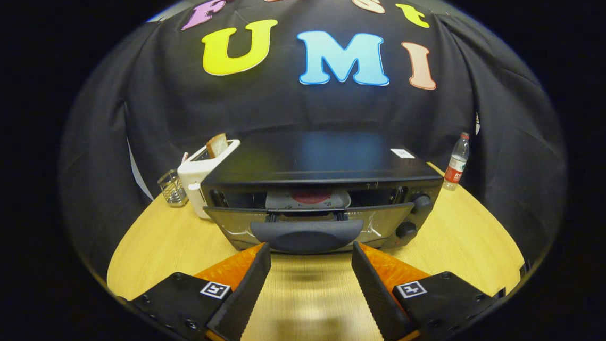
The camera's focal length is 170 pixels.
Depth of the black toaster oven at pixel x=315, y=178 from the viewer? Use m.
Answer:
0.185m
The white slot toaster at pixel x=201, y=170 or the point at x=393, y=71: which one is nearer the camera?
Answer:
the white slot toaster at pixel x=201, y=170
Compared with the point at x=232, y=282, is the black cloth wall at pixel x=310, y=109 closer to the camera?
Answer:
no
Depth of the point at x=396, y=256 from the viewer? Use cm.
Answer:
24.1cm
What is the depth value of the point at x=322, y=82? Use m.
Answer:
0.581m
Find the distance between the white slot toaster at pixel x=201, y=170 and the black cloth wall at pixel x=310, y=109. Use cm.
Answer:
48.3cm
